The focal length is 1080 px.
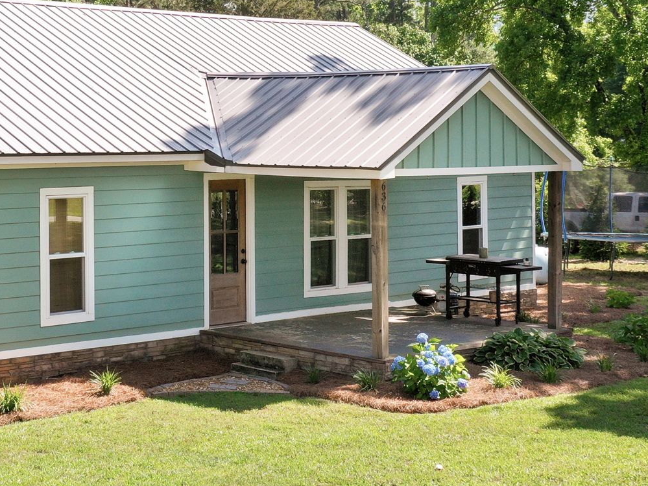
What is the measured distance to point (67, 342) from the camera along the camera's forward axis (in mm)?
13373

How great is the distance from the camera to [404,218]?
17749 mm

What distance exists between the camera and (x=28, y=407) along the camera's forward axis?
11848 mm

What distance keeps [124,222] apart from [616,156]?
17892mm

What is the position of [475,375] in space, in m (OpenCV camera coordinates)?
(1.86, 1.62, 14.31)

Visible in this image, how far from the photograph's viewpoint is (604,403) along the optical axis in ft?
42.8

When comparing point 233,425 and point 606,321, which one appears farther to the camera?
point 606,321

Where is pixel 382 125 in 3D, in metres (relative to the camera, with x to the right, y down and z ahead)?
(0.74, -1.54, 14.21)

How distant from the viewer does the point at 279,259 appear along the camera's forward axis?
53.0 feet

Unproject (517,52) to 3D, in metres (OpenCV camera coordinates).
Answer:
(4.66, -4.67, 26.84)

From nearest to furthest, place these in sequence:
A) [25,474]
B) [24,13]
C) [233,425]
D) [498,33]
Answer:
[25,474] < [233,425] < [24,13] < [498,33]

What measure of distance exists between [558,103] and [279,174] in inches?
581

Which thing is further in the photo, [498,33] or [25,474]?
[498,33]

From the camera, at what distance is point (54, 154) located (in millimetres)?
12589

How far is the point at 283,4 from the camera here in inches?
1636

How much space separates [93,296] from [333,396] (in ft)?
10.8

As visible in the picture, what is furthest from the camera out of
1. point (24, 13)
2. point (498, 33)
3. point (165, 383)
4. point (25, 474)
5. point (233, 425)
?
point (498, 33)

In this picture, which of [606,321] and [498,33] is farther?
[498,33]

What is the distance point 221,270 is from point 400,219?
3.54m

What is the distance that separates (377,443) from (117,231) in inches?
194

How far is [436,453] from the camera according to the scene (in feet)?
34.0

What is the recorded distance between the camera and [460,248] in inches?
741

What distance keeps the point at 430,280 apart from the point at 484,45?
15.3 meters
